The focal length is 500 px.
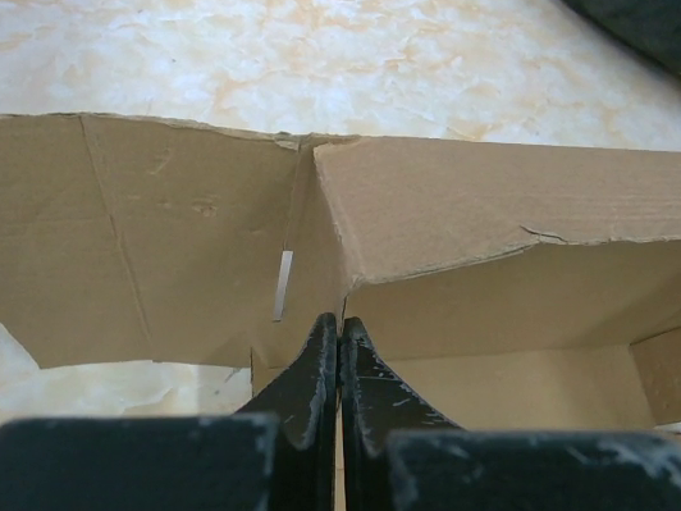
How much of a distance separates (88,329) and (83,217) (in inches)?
3.41

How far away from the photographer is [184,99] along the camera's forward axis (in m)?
0.372

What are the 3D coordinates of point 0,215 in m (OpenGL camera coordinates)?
(-0.114, 0.013, -0.167)

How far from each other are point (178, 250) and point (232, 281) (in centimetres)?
3.0

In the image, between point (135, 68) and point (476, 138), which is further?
point (476, 138)

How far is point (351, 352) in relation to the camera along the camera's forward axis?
11.5 centimetres

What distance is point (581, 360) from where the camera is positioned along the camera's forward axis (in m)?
0.335

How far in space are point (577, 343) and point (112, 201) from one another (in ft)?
0.983

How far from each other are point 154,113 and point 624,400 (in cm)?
38.0

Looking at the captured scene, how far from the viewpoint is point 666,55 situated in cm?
47.5

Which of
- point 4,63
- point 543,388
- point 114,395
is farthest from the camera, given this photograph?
point 4,63

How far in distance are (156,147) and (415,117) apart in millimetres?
296

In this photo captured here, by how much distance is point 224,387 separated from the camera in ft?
0.931

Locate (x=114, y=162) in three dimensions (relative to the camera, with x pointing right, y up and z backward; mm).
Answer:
(-71, 29, -157)

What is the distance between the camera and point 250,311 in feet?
0.782

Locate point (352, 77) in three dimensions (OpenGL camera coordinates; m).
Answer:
(0.010, 0.148, -0.419)

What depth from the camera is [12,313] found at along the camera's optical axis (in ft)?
0.703

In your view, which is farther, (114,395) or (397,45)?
(397,45)

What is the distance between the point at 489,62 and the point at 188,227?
1.257 feet

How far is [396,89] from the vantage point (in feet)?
1.391

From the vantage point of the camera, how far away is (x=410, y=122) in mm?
410

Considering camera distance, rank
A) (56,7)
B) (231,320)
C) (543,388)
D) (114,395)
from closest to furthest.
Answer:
1. (231,320)
2. (114,395)
3. (543,388)
4. (56,7)
